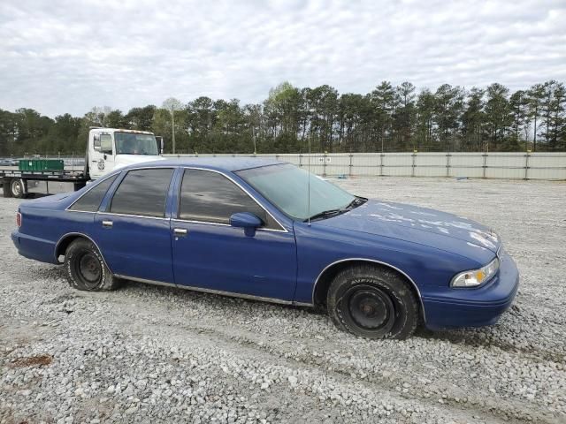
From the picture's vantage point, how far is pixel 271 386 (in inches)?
111

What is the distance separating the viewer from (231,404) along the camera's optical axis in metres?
2.62

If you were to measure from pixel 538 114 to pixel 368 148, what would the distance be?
76.9ft

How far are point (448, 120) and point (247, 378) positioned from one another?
61161mm

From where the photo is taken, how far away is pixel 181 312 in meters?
4.12

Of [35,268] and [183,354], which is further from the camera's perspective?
[35,268]

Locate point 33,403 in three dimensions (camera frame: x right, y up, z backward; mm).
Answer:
(-1609, -1233, -2656)

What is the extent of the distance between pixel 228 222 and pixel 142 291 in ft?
5.41

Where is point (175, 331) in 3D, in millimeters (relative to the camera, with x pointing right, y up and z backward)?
(-960, -1070, -3684)

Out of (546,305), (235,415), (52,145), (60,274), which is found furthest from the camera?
(52,145)

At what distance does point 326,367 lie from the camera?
3053 mm

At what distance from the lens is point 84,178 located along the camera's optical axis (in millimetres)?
13898

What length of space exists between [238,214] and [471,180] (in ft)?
80.2

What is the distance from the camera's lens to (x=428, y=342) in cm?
337

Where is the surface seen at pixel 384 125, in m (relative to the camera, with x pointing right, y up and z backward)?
(15.28, 13.01, -62.25)

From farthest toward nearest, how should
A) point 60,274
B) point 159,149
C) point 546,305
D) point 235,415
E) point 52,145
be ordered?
point 52,145, point 159,149, point 60,274, point 546,305, point 235,415

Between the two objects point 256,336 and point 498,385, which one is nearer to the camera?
point 498,385

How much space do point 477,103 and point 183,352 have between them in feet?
202

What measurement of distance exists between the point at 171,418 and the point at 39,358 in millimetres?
1411

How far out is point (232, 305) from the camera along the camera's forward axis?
429 cm

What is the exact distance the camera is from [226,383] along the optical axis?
9.36 ft

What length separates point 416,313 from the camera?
10.8ft
